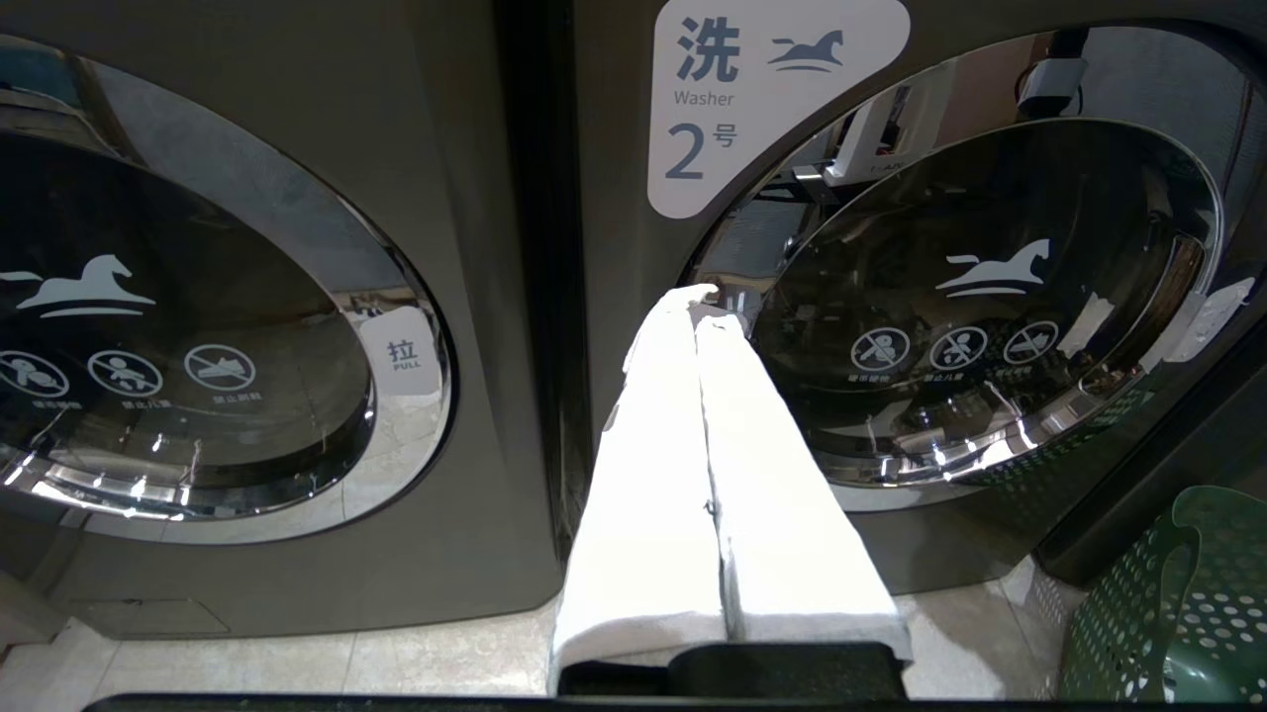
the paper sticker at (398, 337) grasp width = 6 cm
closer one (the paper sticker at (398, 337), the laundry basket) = The paper sticker
